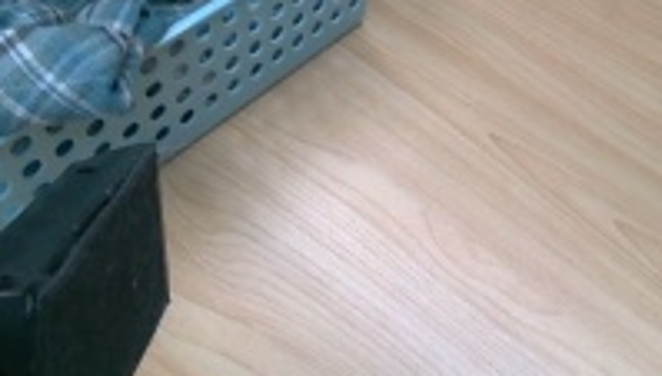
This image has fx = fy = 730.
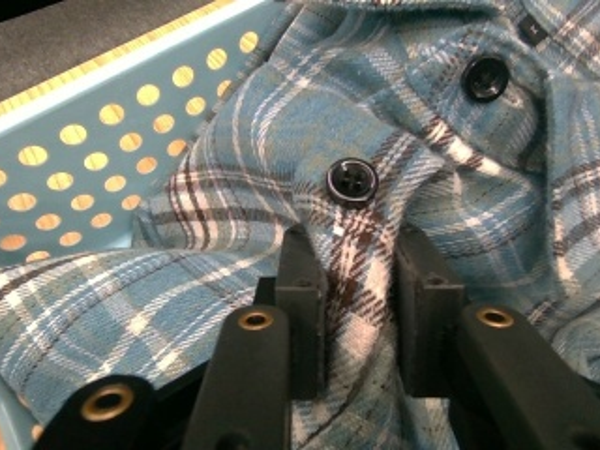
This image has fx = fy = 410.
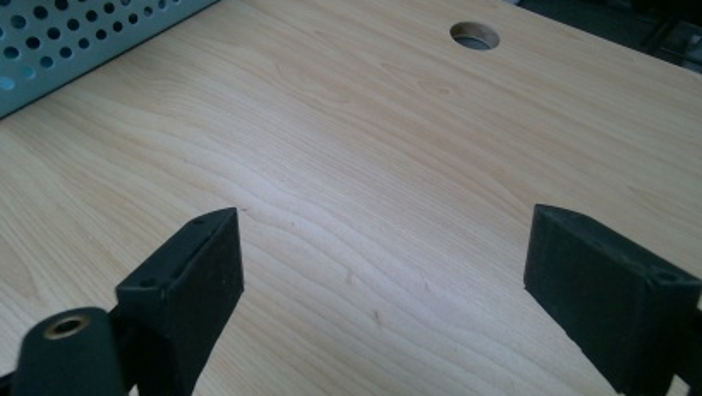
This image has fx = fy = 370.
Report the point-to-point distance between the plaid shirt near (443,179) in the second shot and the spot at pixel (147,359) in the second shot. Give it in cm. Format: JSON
{"answer_cm": 7.6}
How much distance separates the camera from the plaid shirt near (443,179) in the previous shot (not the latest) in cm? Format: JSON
{"answer_cm": 8.0}
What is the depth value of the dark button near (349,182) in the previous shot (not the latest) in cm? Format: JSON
{"answer_cm": 7.1}
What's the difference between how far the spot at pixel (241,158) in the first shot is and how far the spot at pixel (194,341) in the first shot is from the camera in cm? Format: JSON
{"answer_cm": 5.6}
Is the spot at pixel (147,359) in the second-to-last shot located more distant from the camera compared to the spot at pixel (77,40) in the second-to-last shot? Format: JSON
{"answer": false}
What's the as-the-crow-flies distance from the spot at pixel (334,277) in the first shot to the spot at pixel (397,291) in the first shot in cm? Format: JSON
{"answer_cm": 2.8}
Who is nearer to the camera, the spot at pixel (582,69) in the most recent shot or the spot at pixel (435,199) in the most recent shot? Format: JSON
{"answer": "spot at pixel (435,199) in the most recent shot"}
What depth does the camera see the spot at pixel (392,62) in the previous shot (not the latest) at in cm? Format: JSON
{"answer_cm": 8.5}
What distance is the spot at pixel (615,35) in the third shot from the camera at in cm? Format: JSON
{"answer_cm": 159.1}
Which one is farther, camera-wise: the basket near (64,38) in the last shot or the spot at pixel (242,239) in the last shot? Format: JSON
{"answer": "basket near (64,38) in the last shot"}
